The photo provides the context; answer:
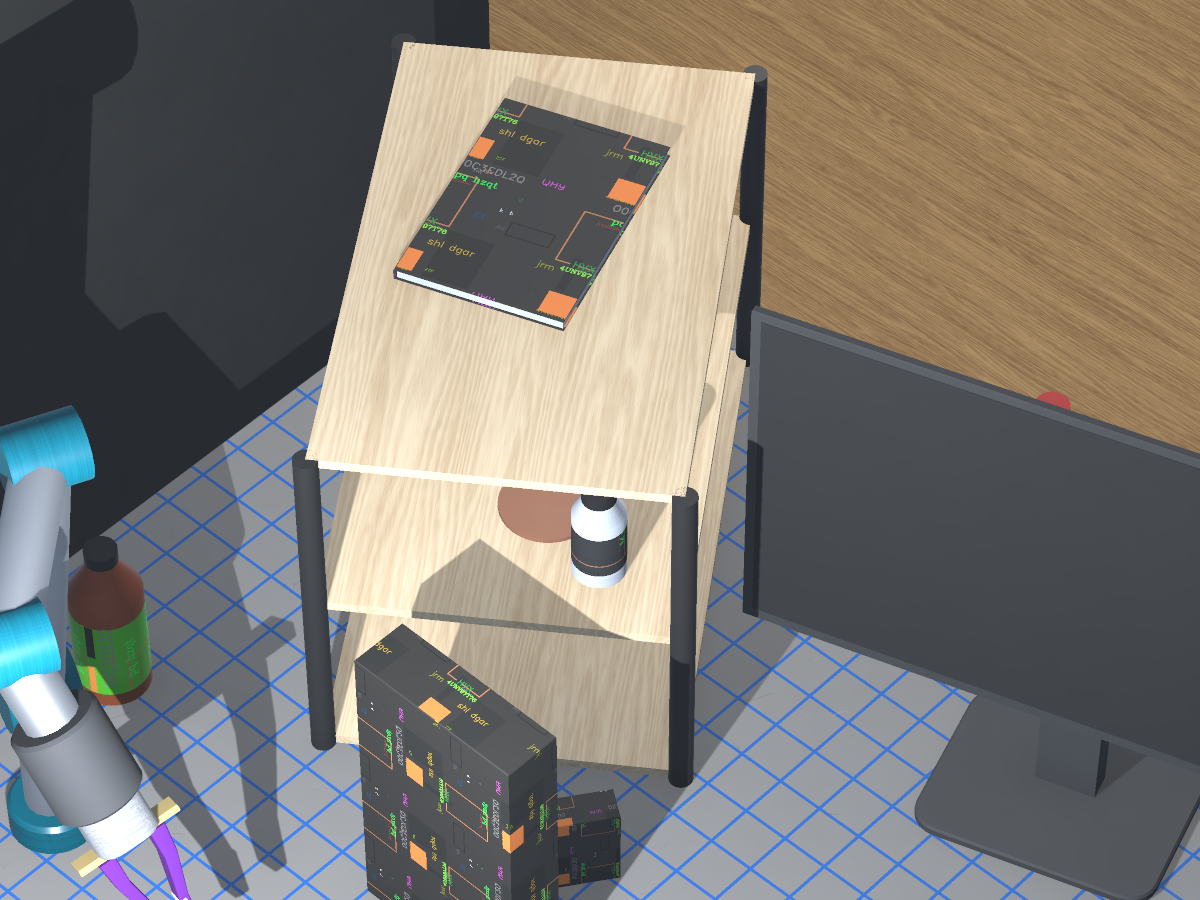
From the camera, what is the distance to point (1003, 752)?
14.213ft

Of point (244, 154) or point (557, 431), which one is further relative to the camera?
point (244, 154)

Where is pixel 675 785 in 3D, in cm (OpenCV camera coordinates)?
(6.5, 28.9, 431.8)

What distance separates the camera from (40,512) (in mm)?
3760

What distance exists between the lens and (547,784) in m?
3.999

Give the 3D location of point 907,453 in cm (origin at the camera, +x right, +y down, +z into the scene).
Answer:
(25.0, 0.3, 408.2)

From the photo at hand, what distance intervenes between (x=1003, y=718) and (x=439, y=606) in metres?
0.516

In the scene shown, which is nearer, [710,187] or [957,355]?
[710,187]

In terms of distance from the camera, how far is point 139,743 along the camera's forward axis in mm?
4353

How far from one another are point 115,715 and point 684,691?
1.696 ft

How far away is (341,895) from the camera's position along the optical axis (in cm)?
424.0

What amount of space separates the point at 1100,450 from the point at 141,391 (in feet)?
3.481

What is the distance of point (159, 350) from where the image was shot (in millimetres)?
4633

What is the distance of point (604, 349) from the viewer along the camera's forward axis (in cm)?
417.3

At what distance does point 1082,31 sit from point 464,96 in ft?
5.607

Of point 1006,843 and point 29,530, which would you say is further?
point 1006,843

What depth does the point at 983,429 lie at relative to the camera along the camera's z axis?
4021mm
